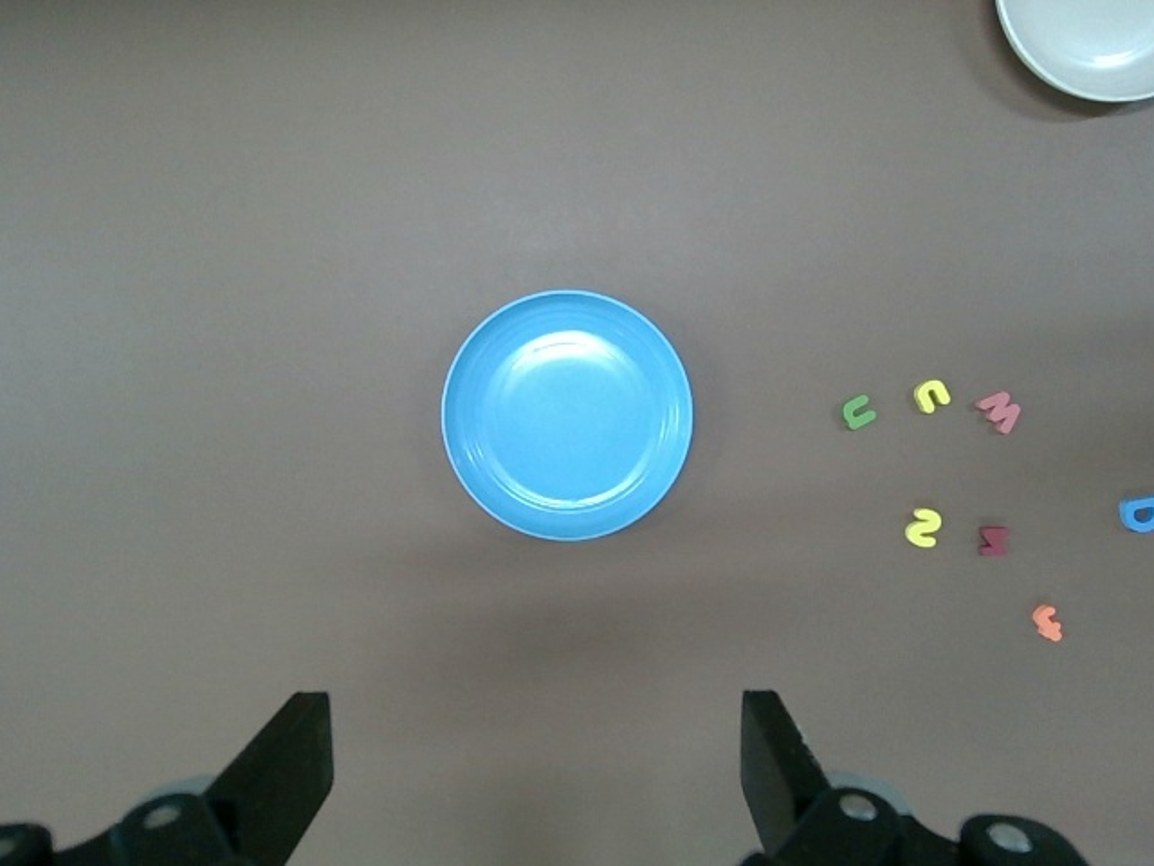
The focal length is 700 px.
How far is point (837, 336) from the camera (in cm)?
56.8
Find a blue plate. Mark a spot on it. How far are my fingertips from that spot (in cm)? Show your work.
Where the fingertips would meet: pixel (538, 705), depth ≈ 16.4 cm
Blue plate: pixel (567, 405), depth ≈ 56.6 cm
Ahead = object depth - fingertip depth = 56.6 - 16.4 = 40.2 cm
Right of the fingertips ≈ -0.2 cm
Down from the fingertips ≈ -9.1 cm
Total distance = √(ahead² + right² + down²) = √(40.2² + (-0.2)² + (-9.1)²) = 41.2 cm
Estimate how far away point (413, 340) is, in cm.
56.7
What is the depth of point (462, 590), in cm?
59.0
